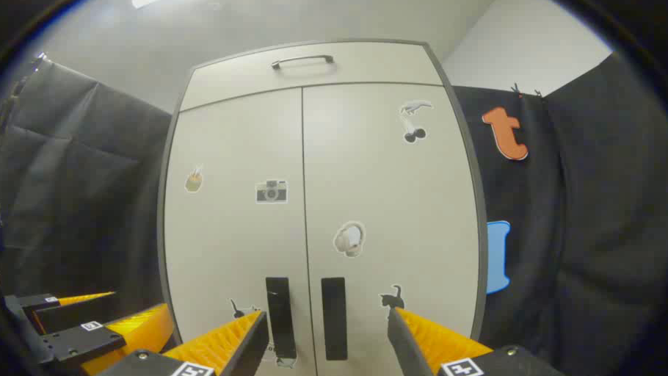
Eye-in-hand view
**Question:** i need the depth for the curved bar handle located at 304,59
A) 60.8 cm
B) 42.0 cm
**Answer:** B) 42.0 cm

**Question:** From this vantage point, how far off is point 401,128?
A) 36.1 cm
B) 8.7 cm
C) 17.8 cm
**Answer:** A) 36.1 cm

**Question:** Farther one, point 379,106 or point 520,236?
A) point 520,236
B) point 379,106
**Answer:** A) point 520,236

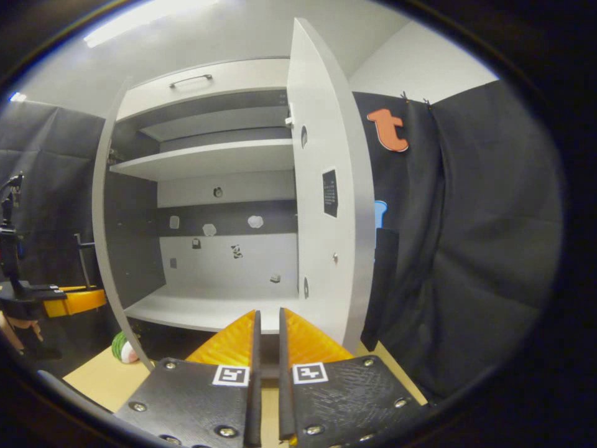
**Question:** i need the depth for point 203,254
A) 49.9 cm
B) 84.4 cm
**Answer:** A) 49.9 cm

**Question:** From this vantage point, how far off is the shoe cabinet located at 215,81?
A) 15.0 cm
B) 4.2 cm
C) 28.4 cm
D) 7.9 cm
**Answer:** C) 28.4 cm

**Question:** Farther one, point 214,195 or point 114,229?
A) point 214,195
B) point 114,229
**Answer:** A) point 214,195

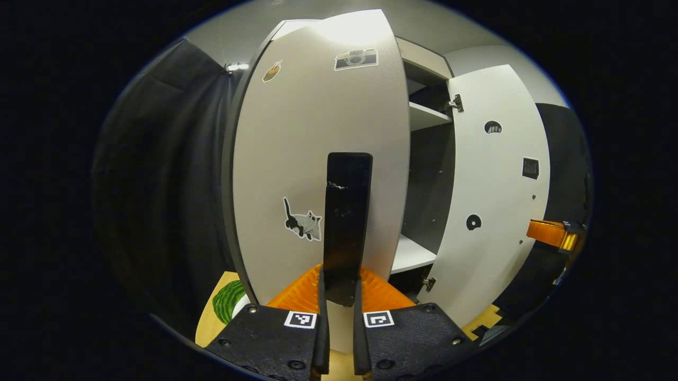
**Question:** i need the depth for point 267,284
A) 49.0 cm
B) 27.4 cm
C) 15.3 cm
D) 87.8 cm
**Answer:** C) 15.3 cm

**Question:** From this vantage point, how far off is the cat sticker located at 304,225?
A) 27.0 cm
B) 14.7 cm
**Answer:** B) 14.7 cm

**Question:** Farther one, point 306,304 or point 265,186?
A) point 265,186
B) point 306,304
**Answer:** A) point 265,186

